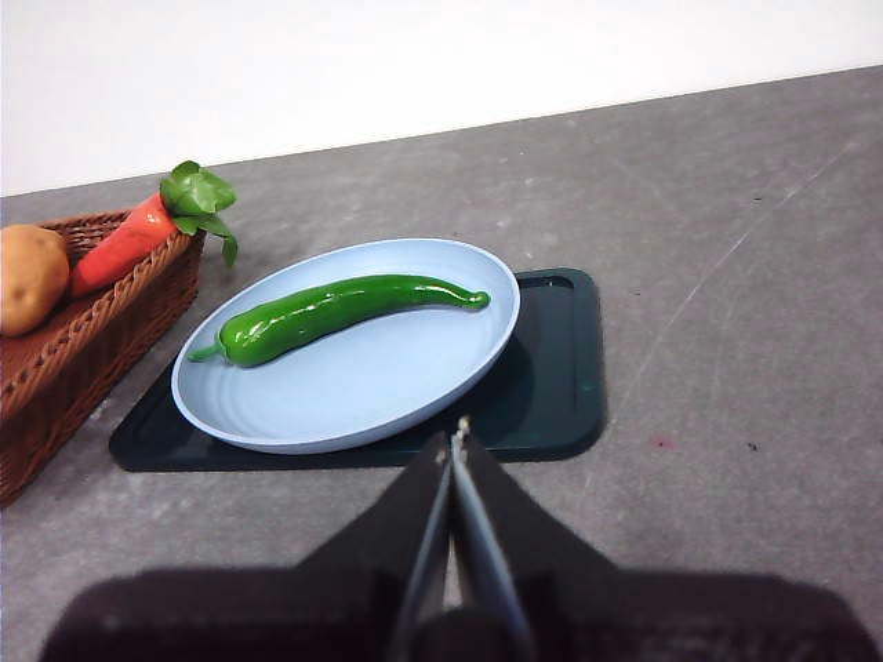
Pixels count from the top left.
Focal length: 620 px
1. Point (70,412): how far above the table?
0.017 m
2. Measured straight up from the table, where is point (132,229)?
0.064 m
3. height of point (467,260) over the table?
0.027 m
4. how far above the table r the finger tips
0.121 m
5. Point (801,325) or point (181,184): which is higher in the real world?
point (181,184)
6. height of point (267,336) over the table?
0.027 m
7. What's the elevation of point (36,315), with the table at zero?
0.029 m
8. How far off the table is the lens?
0.213 m
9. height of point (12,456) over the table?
0.031 m
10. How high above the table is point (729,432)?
0.000 m
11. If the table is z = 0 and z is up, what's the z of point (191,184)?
0.086 m
